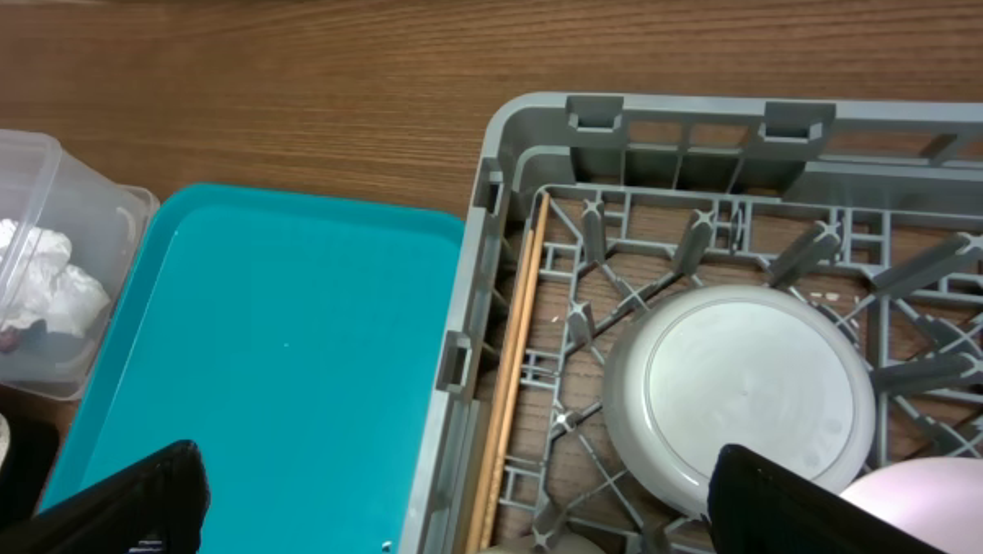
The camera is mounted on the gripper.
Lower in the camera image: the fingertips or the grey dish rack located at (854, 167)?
the fingertips
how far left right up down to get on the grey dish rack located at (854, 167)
8.1 in right, 0.4 in up
